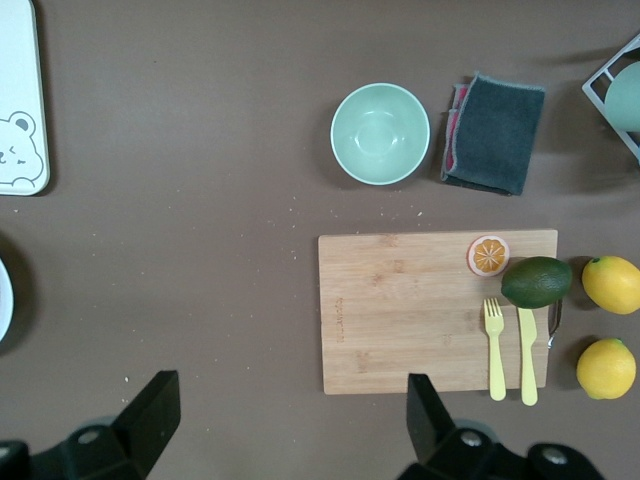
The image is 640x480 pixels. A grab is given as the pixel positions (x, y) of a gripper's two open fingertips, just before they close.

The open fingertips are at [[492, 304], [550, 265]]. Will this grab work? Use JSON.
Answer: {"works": false, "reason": "finger_hits_object"}

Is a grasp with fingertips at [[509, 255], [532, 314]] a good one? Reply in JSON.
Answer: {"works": true}

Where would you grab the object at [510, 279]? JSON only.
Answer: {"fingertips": [[512, 309], [551, 251]]}

